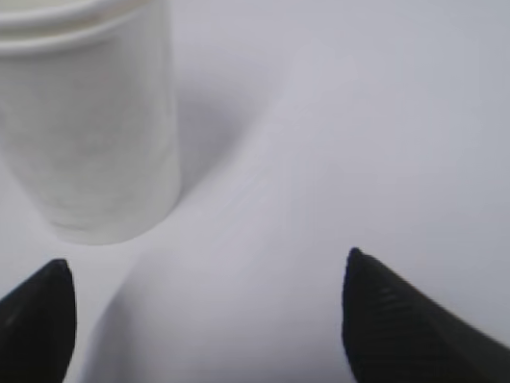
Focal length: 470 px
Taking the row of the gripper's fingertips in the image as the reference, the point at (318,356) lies below it.
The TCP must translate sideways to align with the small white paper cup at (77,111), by 3 cm to the left.
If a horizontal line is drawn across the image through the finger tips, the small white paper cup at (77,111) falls above it.
